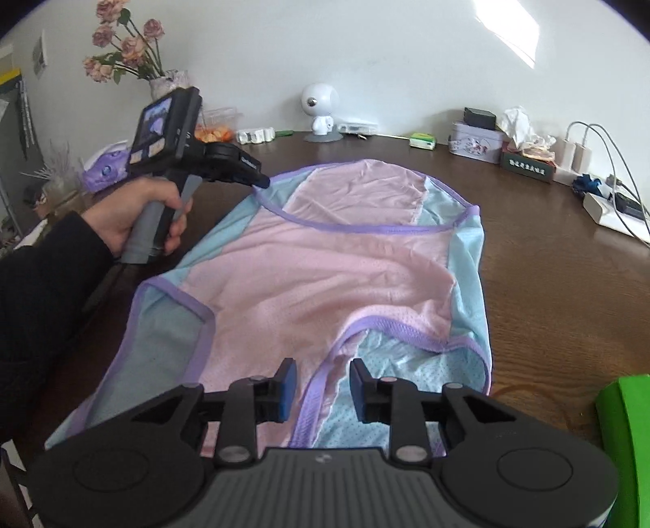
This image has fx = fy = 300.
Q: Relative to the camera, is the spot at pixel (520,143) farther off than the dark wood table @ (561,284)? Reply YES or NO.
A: YES
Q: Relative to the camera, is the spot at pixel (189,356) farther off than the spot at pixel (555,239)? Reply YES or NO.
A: NO
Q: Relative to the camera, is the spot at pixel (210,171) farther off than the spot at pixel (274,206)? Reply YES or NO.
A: NO
